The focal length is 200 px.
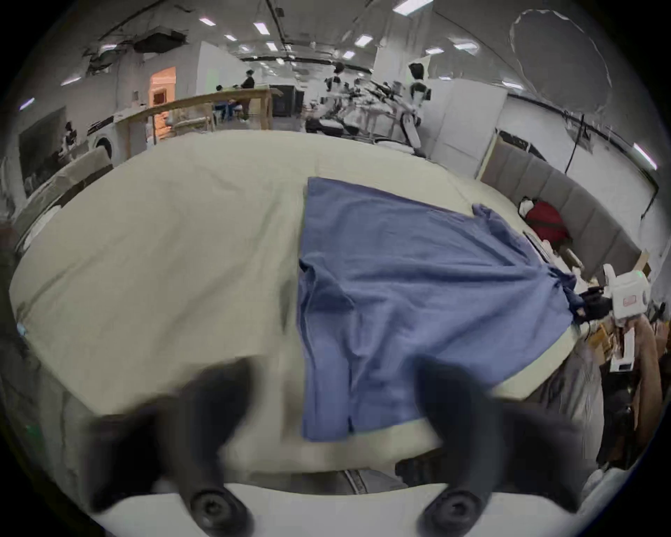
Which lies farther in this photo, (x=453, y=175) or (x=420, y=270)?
(x=453, y=175)

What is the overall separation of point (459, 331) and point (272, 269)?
7.09 inches

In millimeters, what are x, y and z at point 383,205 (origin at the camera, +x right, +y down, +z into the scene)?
(69, -93, 276)

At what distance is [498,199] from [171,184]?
4.157ft

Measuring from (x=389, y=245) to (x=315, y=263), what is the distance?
93 millimetres

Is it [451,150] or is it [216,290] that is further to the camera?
[451,150]

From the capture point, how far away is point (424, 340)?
0.141 m

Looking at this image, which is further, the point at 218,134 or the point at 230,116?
the point at 230,116

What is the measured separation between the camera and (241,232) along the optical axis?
200 millimetres

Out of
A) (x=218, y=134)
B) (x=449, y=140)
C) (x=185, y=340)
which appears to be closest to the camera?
(x=185, y=340)

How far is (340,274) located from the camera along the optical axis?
0.552 feet

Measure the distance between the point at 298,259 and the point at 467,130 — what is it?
3.313 meters

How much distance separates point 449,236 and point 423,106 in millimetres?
4041

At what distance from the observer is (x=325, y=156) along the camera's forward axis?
0.502 meters

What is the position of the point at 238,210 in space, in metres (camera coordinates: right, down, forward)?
(-0.126, -0.076, 0.231)

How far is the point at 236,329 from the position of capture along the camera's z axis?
5.07 inches

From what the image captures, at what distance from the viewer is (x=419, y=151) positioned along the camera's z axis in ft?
7.086

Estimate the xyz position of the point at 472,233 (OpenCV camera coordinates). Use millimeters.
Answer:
(239, -62, 291)

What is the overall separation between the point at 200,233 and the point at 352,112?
511.1 cm

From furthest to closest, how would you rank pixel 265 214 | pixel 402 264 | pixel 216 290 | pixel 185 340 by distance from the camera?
pixel 265 214
pixel 402 264
pixel 216 290
pixel 185 340

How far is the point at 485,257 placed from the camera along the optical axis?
25.3cm

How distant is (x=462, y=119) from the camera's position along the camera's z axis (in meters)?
1.992

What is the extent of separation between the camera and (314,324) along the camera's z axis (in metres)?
0.144
